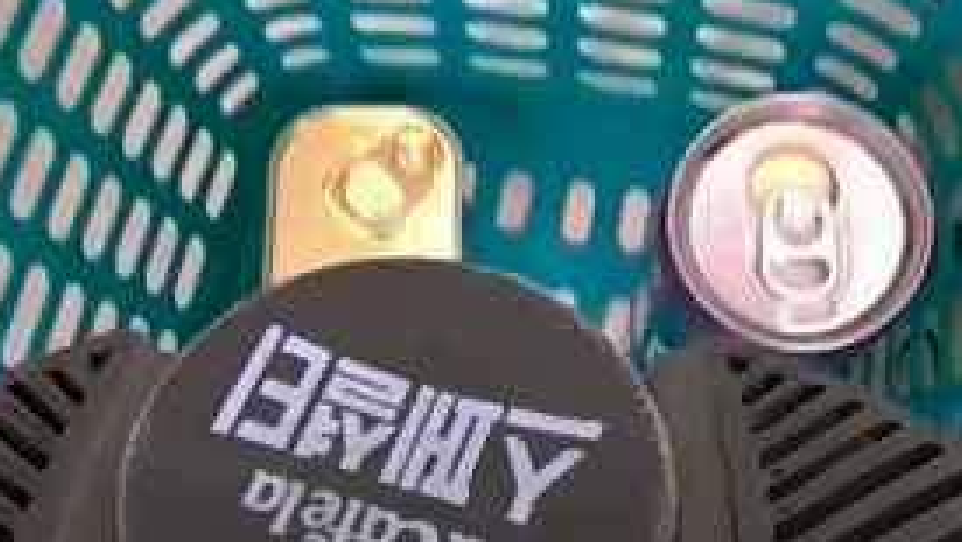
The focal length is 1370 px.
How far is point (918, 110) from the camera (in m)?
0.35
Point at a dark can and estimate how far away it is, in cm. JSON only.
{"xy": [792, 218], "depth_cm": 28.1}
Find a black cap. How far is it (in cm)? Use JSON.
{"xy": [397, 484], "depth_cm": 9.6}
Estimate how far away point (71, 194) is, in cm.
34.3
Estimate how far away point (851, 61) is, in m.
0.37
